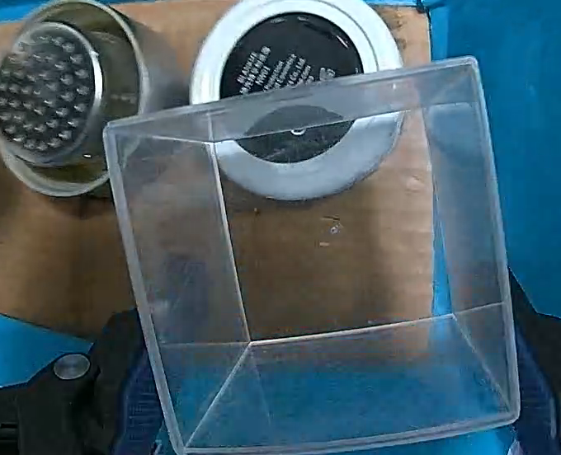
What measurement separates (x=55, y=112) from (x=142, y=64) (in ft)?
0.114

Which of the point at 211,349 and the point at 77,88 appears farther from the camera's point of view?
the point at 77,88

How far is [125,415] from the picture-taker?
78 mm

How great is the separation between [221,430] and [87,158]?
0.365 feet

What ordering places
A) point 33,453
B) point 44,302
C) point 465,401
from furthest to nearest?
point 44,302
point 465,401
point 33,453

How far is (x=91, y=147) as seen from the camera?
166 millimetres

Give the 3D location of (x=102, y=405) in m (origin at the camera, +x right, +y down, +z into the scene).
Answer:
(-0.030, 0.031, 0.078)

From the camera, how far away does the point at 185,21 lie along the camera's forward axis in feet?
0.719

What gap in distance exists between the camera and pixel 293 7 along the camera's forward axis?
5.99 inches

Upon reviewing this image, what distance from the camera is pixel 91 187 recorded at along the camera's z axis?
17.8 cm

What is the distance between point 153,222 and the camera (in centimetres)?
10.0

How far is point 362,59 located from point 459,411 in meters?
0.110

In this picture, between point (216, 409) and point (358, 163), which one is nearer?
point (216, 409)

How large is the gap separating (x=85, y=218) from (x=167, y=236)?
0.131 meters

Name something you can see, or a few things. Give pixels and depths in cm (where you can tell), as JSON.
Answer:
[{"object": "white-rimmed black lid", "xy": [285, 53], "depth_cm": 15.8}, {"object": "metal strainer cup", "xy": [60, 95], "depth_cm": 15.8}, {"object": "clear plastic box", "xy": [316, 251]}]

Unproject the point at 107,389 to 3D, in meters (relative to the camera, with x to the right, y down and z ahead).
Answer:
(-0.030, 0.028, 0.080)

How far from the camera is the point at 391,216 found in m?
0.193

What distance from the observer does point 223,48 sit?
15.8 centimetres
